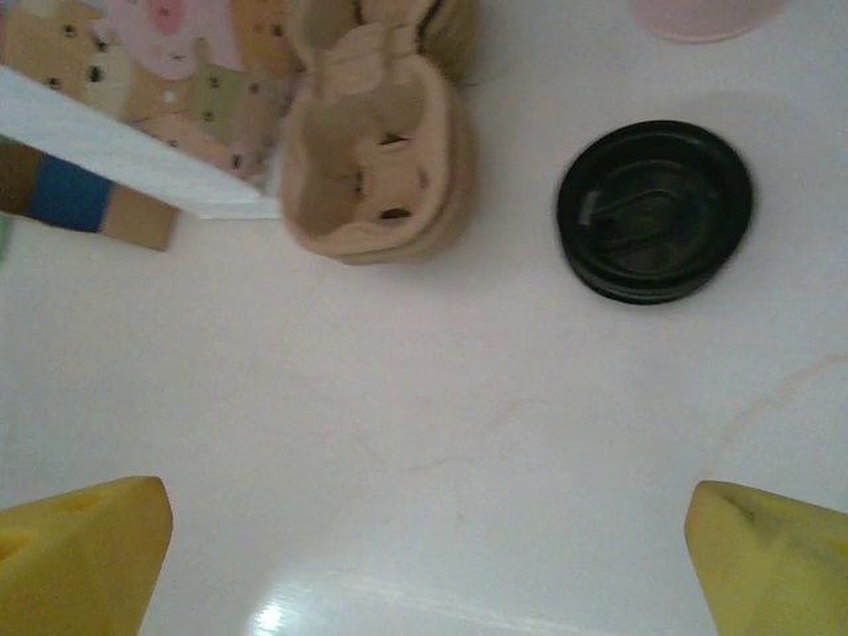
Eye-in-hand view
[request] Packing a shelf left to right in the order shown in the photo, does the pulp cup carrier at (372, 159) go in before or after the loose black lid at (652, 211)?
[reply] Before.
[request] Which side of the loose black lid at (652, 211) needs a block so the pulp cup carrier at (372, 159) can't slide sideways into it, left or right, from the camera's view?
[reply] Left.
